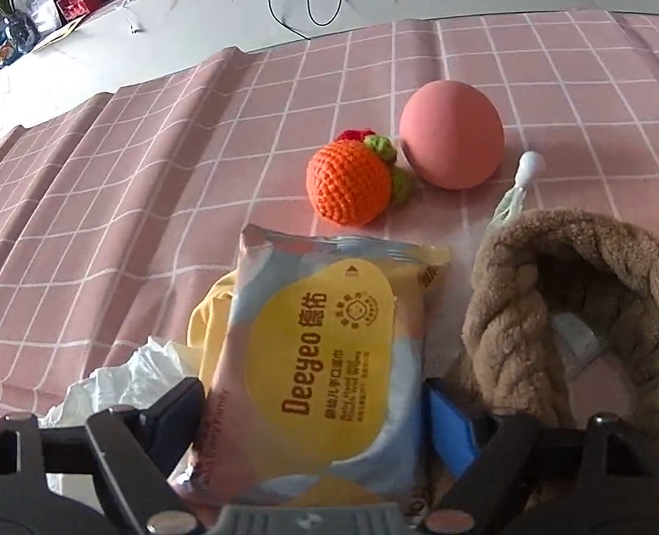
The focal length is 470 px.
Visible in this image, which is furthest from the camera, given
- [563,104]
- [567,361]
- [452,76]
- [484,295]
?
[452,76]

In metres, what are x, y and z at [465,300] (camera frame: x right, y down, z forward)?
(0.057, 0.014, 0.193)

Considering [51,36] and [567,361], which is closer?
[567,361]

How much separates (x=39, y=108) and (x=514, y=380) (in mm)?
2090

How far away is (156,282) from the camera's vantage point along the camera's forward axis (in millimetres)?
253

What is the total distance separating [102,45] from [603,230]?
1.72 m

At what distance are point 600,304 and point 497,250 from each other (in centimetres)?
5.3

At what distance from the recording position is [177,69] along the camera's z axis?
57.55 inches

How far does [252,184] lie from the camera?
0.917 ft

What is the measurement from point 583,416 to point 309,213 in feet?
0.55

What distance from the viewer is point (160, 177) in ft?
1.00

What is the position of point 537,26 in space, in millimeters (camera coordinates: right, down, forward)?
(170, -195, 320)

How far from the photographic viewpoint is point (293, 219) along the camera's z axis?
0.25m

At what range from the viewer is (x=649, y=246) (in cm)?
13.1

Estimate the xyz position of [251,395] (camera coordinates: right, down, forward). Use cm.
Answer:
(-2.3, 3.8, 13.5)

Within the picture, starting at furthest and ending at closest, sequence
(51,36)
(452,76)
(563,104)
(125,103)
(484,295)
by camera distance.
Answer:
(51,36)
(125,103)
(452,76)
(563,104)
(484,295)

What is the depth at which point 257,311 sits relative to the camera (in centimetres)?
15.5

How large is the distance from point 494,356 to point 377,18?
1.37 meters

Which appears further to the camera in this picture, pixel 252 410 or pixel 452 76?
pixel 452 76

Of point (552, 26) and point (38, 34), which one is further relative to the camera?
point (38, 34)

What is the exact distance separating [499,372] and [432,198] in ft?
0.44

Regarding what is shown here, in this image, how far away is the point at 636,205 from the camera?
19.7 cm

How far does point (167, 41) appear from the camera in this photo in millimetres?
1374
